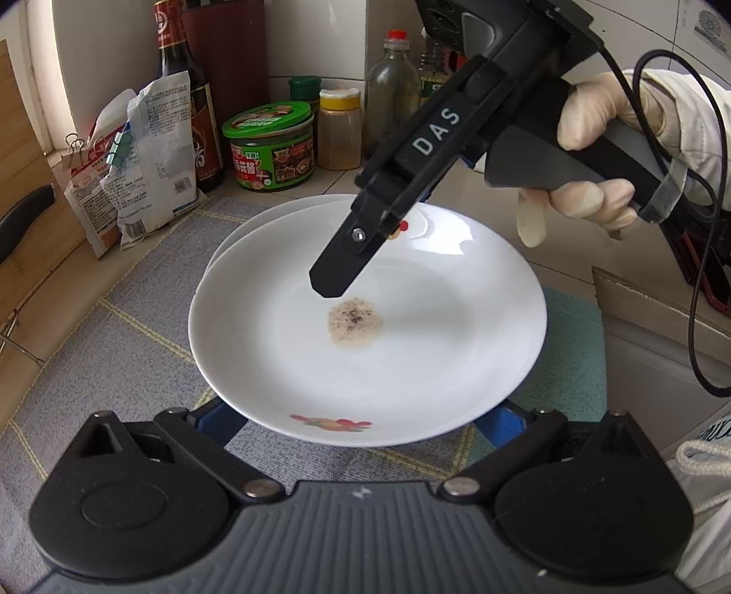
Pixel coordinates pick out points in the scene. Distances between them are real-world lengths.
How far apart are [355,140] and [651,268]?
15.85 inches

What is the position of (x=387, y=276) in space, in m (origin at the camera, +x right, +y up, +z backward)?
(0.014, 0.018, -0.198)

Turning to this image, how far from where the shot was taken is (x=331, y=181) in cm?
37.8

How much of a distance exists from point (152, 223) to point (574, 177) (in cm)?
36.7

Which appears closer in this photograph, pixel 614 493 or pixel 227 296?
pixel 614 493

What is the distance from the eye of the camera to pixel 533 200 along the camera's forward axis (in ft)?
0.512

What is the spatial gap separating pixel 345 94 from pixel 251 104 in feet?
0.448

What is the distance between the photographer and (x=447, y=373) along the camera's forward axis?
0.148 metres

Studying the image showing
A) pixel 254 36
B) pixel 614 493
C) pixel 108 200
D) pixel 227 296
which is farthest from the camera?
pixel 254 36

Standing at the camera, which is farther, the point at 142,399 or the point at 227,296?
the point at 142,399

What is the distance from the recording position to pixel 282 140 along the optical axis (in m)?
0.319

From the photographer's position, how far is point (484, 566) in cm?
3.9

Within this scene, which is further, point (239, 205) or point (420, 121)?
point (239, 205)

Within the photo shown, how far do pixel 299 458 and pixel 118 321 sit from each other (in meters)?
0.193

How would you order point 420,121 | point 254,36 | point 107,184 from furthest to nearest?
point 254,36 → point 107,184 → point 420,121

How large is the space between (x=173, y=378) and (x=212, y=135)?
27.8 cm

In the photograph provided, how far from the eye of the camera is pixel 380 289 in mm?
191

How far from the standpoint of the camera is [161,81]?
0.238 metres

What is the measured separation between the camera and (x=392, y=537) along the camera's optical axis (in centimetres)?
4.8

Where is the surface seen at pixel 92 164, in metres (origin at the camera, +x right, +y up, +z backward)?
(-0.293, 0.154, -0.260)

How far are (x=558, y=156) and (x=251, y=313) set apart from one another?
17.1 cm

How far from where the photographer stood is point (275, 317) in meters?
0.174

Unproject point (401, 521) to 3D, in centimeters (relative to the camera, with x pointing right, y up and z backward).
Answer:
(0.7, -3.8, -5.2)
